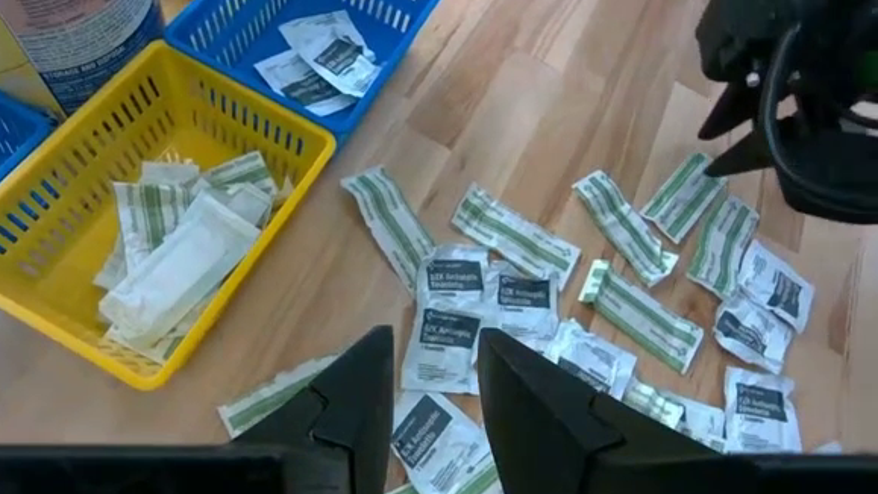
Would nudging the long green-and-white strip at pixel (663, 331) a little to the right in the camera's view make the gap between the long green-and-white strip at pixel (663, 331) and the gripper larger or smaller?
larger

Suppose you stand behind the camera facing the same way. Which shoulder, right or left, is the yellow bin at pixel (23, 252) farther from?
right

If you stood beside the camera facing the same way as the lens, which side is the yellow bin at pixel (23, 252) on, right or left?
left

